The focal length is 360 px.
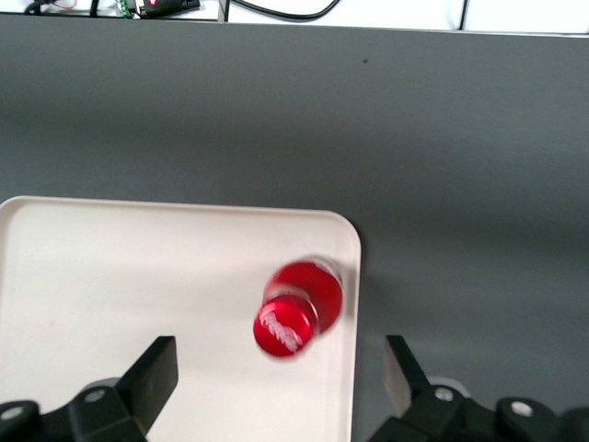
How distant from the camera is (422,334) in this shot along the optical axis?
1.085 ft

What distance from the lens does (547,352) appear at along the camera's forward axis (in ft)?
1.051

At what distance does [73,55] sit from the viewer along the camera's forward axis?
37.3 cm

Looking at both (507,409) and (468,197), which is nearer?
(507,409)

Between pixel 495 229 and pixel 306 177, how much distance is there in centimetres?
18.5

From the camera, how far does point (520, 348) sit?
0.322m

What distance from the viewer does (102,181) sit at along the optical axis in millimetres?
364

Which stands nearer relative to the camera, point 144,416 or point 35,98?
point 144,416

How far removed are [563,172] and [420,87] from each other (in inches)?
6.07

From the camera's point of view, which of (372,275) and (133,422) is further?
(372,275)

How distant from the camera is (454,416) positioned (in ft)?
0.281

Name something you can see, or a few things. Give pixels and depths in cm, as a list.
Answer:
- coke bottle (296, 309): 18.2 cm
- cream tray (139, 275): 35.5 cm

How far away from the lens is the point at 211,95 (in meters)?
0.358

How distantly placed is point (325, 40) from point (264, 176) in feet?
0.488

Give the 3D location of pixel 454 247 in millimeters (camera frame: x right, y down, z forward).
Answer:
(146, 24, 332)

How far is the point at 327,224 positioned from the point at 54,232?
0.282 meters

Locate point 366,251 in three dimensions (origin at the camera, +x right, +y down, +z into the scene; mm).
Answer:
(65, 29, 338)

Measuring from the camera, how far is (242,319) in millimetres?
345
